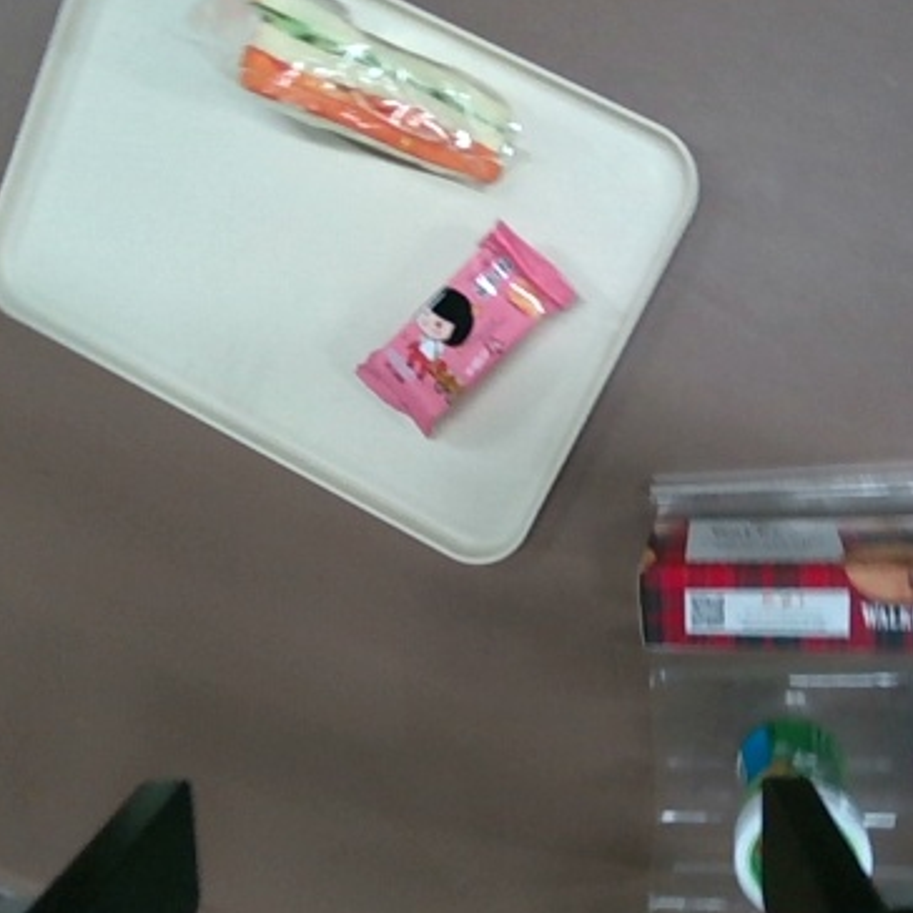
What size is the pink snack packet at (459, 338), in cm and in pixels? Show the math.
Physical size ≈ 11.4 cm
Endpoints: (394, 404), (541, 257)
Size in pixels = √((541 − 394)² + (404 − 257)²) = 208 px
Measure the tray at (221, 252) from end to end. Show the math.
Physical size ≈ 38.7 cm
Endpoints: (38, 82), (610, 368)
Size in pixels = √((610 − 38)² + (368 − 82)²) = 640 px
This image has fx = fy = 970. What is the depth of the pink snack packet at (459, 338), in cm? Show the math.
Distance from the camera = focal length × physical size ÷ size in pixels = 970 × 11.4 ÷ 208 = 53.2 cm
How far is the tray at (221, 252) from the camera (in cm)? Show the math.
Distance from the camera = focal length × physical size ÷ size in pixels = 970 × 38.7 ÷ 640 = 58.7 cm
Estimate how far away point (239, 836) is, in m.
0.632
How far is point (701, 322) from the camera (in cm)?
53.0
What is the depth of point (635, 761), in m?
0.573
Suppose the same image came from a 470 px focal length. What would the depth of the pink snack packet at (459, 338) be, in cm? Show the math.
Distance from the camera = focal length × physical size ÷ size in pixels = 470 × 11.4 ÷ 208 = 25.8 cm
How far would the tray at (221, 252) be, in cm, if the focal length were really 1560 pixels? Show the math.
Distance from the camera = focal length × physical size ÷ size in pixels = 1560 × 38.7 ÷ 640 = 94.3 cm
